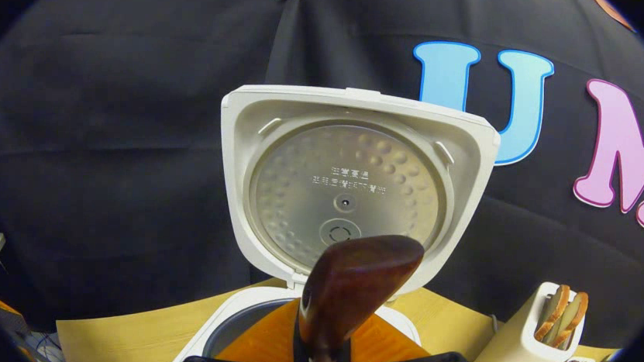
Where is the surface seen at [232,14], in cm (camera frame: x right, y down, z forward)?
(-35.2, -76.5, 73.4)

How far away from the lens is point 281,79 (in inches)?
30.38

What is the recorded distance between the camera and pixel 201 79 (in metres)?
0.746

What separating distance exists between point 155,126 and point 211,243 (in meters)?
0.568

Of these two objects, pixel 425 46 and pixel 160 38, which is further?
pixel 160 38

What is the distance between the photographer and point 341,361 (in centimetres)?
6.9

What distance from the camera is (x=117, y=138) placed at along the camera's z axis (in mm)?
588

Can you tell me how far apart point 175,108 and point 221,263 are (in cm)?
73.6

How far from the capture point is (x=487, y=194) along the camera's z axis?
0.442m

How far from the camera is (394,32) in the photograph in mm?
535

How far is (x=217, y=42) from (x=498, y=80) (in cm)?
91.5

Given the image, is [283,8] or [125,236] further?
[283,8]

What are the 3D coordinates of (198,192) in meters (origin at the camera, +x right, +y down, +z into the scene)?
(-0.475, 0.048, 0.869)

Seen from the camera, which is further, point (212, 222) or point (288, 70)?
point (212, 222)

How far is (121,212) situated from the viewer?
2.095 ft

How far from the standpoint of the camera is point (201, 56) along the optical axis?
72.0 centimetres

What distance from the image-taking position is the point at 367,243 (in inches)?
3.07

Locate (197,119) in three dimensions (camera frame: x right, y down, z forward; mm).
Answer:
(-459, -260, 812)

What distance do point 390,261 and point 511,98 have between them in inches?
20.93

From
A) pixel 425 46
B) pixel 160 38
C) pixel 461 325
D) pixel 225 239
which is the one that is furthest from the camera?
pixel 225 239

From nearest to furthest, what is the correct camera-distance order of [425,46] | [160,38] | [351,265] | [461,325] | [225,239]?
[351,265]
[461,325]
[425,46]
[160,38]
[225,239]

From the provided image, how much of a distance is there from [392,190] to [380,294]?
5.99 inches

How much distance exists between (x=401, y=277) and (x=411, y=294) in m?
0.516
